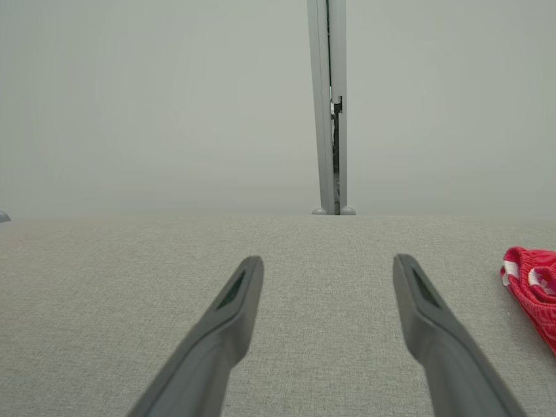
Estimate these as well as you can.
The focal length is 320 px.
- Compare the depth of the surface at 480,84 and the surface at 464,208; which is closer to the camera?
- The surface at 480,84 is nearer.
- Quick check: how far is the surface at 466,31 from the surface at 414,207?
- Around 380 millimetres.
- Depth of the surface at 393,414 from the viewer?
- I'd say 209 millimetres.
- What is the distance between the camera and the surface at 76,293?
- 385 millimetres or so.
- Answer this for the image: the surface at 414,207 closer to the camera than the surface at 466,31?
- no
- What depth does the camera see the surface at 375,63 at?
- Roughly 655 millimetres.
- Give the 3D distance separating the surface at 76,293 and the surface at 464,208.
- The distance is about 768 millimetres.
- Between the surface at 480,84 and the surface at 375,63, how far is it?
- About 215 millimetres, straight-line.
